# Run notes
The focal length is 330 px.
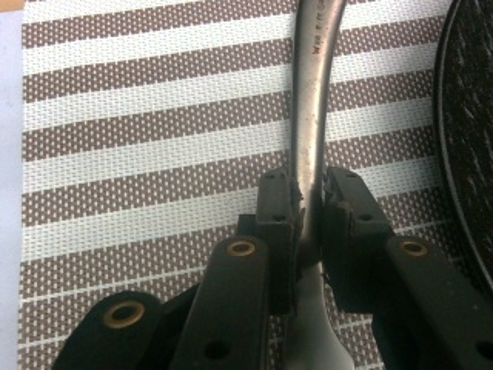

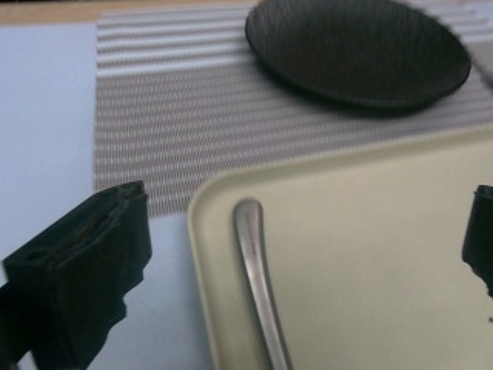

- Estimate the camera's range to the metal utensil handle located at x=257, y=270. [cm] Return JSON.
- {"estimate_cm": 17.8}
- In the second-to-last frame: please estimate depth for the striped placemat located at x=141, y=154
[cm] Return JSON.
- {"estimate_cm": 11.8}
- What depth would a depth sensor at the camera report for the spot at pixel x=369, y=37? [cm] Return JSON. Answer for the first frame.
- {"estimate_cm": 12.6}
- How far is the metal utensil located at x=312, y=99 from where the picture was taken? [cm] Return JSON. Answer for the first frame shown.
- {"estimate_cm": 10.8}
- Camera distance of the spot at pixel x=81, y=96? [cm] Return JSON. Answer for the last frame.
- {"estimate_cm": 27.1}
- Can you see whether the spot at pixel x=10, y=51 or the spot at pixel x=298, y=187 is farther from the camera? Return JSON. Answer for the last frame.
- {"estimate": "spot at pixel x=10, y=51"}
